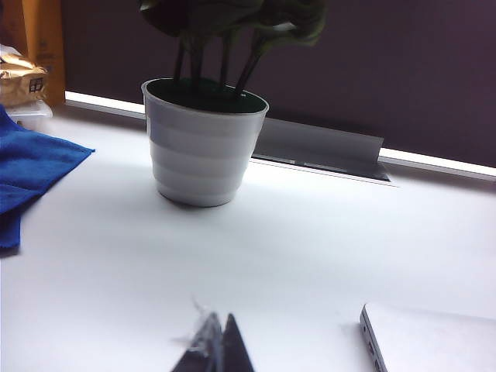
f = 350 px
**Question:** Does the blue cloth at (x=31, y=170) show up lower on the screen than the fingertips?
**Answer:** no

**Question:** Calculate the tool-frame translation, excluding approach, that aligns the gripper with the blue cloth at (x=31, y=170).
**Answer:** 10.9 inches to the left; 4.7 inches down

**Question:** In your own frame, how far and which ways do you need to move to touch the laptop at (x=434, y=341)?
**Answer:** 6.2 inches to the right; 6.9 inches down; 5.2 inches forward

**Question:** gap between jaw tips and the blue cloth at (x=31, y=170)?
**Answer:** 17.7 inches

